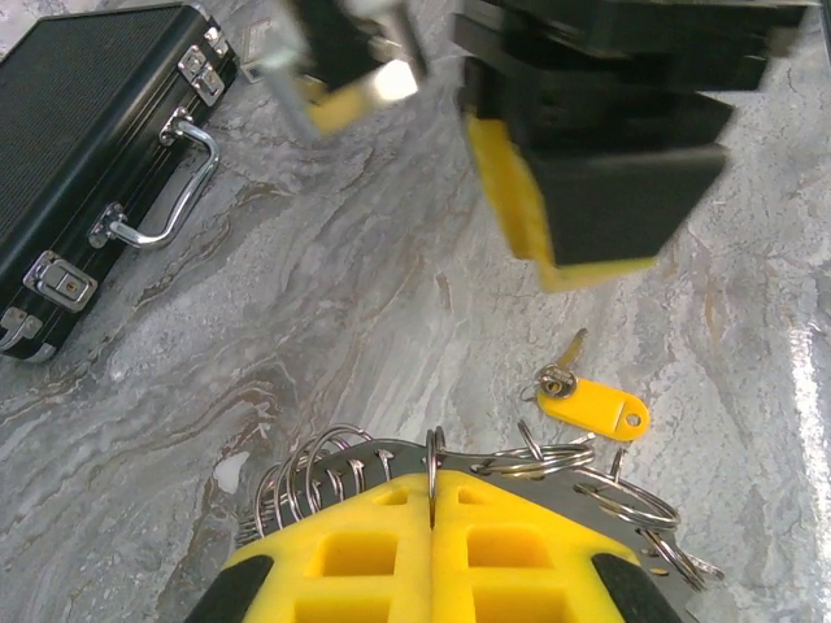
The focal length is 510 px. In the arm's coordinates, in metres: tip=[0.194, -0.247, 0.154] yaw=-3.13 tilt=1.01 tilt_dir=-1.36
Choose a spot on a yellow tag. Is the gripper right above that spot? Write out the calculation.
Yellow tag: pixel (601, 409)
Spot straight below the gripper: (529, 564)
Offset right in the image ≈ 0.038 m
Offset up in the image ≈ 0.062 m
Image right, in the arm's axes = (cos(yaw), sin(yaw)) = (cos(-3.13), sin(-3.13)) = (-1.000, -0.012)
Image up, in the arm's axes = (-sin(yaw), cos(yaw)) = (0.012, -1.000)
Move = offset right × image right + offset up × image up = 0.038 × (-1.000, -0.012) + 0.062 × (0.012, -1.000) = (-0.037, -0.062) m
Goal = tip + move = (0.194, -0.247) + (-0.037, -0.062) = (0.157, -0.309) m
Length of the move = √((-0.037)² + (-0.062)²) = 0.072 m
Lined up (within 0.02 m)? 0.072 ≥ 0.02, so no
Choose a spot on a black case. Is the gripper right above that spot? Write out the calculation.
Black case: pixel (108, 91)
Spot straight below the gripper: (529, 564)
Offset right in the image ≈ -0.260 m
Offset up in the image ≈ 0.305 m
Image right, in the arm's axes = (cos(yaw), sin(yaw)) = (cos(-3.13), sin(-3.13)) = (-1.000, -0.012)
Image up, in the arm's axes = (-sin(yaw), cos(yaw)) = (0.012, -1.000)
Move = offset right × image right + offset up × image up = -0.260 × (-1.000, -0.012) + 0.305 × (0.012, -1.000) = (0.264, -0.302) m
Goal = tip + move = (0.194, -0.247) + (0.264, -0.302) = (0.458, -0.549) m
Length of the move = √(0.264² + (-0.302)²) = 0.401 m
Lined up (within 0.02 m)? 0.401 ≥ 0.02, so no
